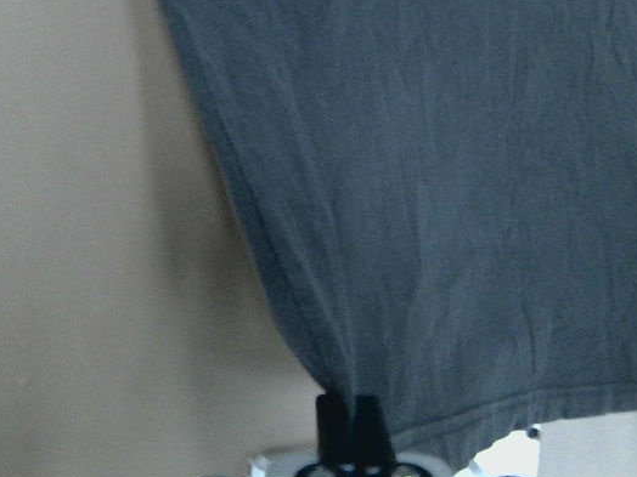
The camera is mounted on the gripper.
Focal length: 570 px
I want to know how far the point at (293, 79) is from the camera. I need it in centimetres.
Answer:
The point at (293, 79) sits about 25.3 centimetres away.
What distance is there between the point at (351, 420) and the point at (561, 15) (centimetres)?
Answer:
33.4 centimetres or so.
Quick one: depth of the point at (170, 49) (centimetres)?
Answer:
Estimated at 19.4 centimetres.
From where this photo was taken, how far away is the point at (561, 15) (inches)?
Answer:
It's 14.6 inches away.
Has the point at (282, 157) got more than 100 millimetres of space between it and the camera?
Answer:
Yep
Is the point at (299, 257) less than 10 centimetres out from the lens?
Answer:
Nope
